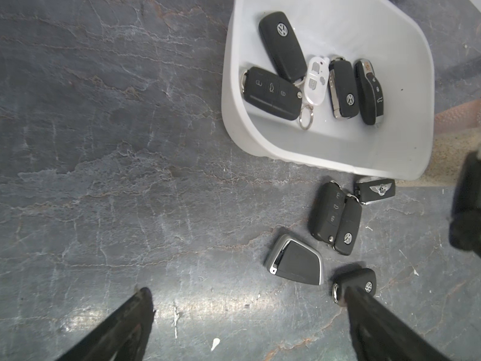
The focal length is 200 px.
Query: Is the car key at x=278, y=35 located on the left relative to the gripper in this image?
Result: No
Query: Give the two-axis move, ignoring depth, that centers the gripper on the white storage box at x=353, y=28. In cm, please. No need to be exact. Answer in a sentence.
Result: Shift it 12 cm to the right and 13 cm up.
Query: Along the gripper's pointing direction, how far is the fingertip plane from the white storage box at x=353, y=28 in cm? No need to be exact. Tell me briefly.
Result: Still 21 cm.
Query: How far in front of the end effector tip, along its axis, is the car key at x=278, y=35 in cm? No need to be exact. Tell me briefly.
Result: Roughly 18 cm ahead of the tips.
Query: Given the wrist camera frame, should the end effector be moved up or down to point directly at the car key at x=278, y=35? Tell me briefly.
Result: In the picture, up.
